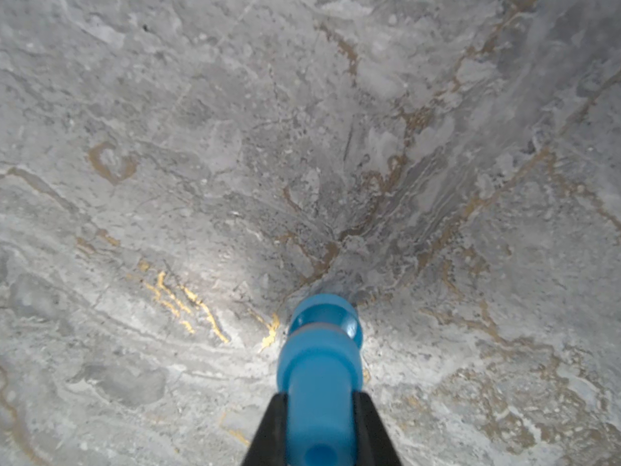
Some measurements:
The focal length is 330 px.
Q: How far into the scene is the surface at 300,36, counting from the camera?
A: 10.0 cm.
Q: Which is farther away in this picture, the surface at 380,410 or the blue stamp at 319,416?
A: The surface at 380,410.
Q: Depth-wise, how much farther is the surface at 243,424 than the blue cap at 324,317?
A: 2.4 cm.
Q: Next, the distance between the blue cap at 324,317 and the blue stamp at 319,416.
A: 3.6 cm.
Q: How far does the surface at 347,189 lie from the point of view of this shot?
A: 11.2 cm.
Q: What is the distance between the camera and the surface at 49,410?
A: 13.6 cm.
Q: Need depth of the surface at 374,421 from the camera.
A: 8.1 cm.
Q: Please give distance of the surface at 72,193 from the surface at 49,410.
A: 8.2 cm.
